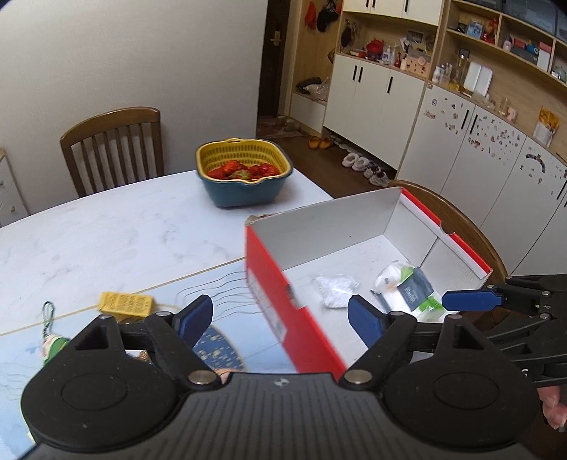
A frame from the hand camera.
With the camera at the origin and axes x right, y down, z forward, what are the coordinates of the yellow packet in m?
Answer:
(-0.194, 0.085, 0.285)
